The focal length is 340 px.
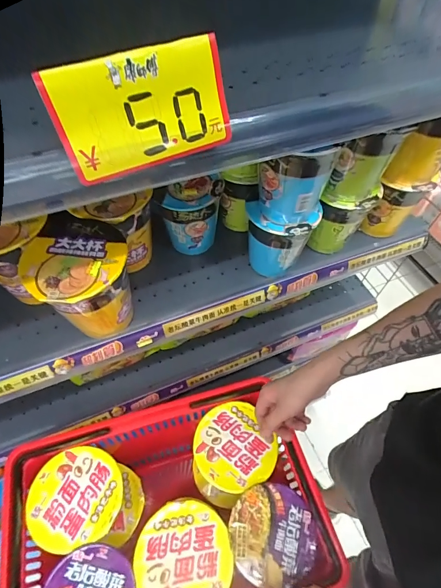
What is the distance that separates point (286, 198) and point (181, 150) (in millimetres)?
182

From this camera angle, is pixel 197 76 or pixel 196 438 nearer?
pixel 197 76

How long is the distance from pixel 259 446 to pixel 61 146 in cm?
54.6

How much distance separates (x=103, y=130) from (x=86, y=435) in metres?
0.51

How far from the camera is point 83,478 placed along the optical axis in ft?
1.83

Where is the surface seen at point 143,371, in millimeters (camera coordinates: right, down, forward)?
(-162, 162, 704)

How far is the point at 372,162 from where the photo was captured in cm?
42.1

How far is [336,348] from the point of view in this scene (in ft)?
1.51

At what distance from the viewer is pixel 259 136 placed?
0.995 ft

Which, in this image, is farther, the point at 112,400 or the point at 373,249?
the point at 112,400

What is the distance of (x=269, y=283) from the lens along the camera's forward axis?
0.54 meters

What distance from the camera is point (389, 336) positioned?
1.415 feet

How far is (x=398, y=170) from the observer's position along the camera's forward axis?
49.5cm

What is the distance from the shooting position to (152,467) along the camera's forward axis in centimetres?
74.4

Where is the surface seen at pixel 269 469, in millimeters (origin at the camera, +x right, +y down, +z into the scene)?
(84, 297, 571)

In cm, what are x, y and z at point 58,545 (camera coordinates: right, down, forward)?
(-24.3, 37.7, 50.5)

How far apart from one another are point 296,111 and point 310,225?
181 millimetres

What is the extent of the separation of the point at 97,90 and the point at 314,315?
0.67 meters

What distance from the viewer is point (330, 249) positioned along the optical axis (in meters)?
0.57

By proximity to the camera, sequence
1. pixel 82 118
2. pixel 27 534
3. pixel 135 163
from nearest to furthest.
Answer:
pixel 82 118, pixel 135 163, pixel 27 534

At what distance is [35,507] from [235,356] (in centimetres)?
43.7

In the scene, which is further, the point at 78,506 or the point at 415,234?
the point at 415,234

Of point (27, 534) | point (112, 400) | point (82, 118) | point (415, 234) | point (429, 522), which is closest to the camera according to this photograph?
point (82, 118)
